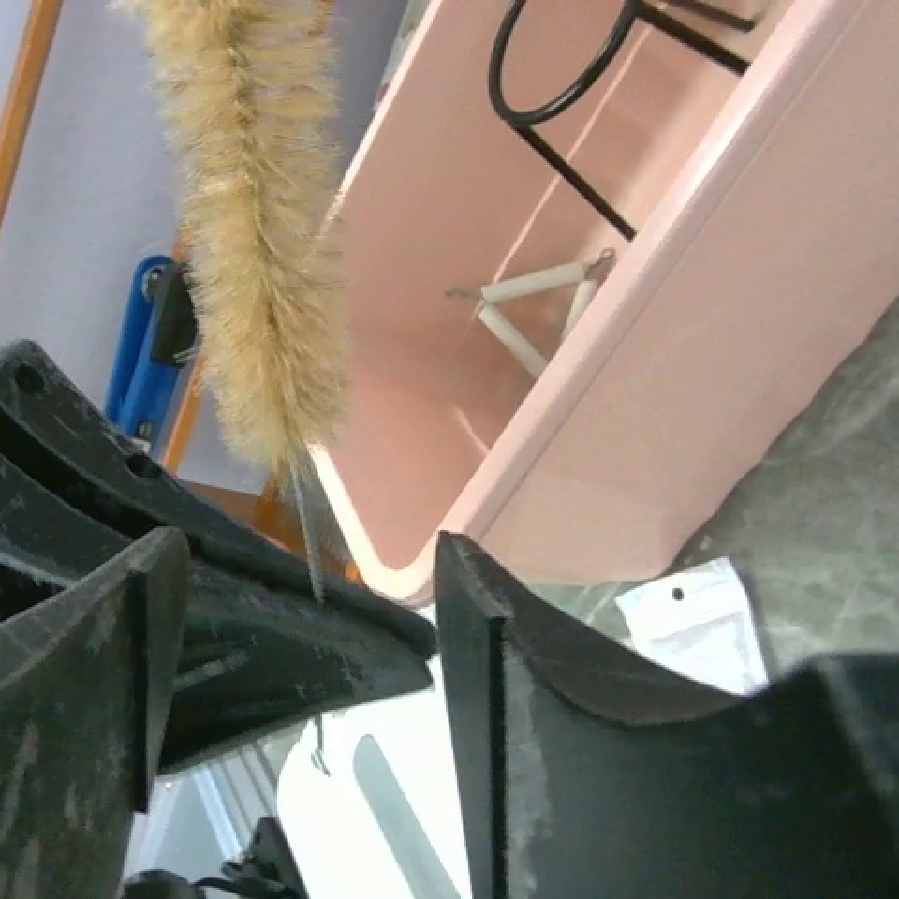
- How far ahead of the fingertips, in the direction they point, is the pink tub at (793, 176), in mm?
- Still 128 mm.
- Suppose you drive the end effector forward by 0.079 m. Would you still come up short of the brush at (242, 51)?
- No.
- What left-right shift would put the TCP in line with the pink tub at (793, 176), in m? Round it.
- My estimate is 0.14 m to the right.
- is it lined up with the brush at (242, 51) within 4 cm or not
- No.
